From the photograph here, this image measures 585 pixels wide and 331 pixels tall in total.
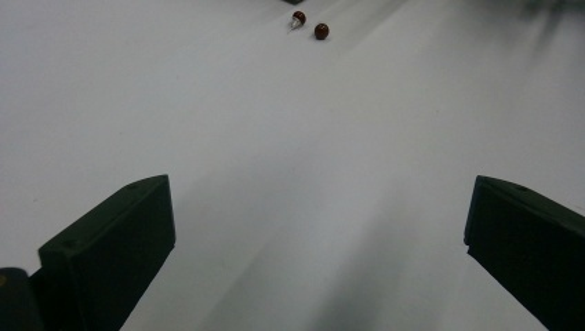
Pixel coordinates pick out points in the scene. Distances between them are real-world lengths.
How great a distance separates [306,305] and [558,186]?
6.13 inches

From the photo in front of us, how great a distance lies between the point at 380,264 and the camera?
5.38 inches

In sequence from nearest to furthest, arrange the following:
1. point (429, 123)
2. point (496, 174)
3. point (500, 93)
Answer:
point (496, 174) → point (429, 123) → point (500, 93)

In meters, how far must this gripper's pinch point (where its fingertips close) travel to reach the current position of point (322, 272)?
0.045

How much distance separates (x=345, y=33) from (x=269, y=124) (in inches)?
4.66

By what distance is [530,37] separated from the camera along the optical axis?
0.256 m

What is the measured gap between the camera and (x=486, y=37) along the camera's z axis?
0.826 ft

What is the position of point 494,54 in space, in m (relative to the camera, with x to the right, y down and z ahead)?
(0.162, -0.090, 0.239)

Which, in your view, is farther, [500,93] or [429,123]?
[500,93]

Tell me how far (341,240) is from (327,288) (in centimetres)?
2.3

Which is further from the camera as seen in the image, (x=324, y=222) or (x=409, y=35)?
(x=409, y=35)

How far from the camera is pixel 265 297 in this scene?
126 mm

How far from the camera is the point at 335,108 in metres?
0.193

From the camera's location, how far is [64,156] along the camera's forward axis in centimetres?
16.1

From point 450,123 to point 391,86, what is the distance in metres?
0.047

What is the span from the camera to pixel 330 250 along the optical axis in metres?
0.139

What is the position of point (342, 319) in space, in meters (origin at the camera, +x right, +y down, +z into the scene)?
(0.021, 0.063, 0.123)

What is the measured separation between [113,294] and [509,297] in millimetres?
152

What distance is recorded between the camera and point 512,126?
0.193 m

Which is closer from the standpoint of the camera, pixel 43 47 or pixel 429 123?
pixel 429 123

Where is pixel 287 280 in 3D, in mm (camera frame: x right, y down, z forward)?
(-2, 50, 130)

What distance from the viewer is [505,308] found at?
0.128 meters

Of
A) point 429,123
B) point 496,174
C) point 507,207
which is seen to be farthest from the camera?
point 429,123

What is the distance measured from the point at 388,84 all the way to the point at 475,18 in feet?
0.457

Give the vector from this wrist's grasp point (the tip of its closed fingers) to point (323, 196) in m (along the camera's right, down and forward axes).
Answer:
(0.006, 0.008, 0.042)

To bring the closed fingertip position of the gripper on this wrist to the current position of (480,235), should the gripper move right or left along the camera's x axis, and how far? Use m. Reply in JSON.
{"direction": "right", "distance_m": 0.042}

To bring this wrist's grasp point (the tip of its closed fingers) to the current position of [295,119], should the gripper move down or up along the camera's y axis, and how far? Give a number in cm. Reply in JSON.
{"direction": "up", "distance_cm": 3.6}
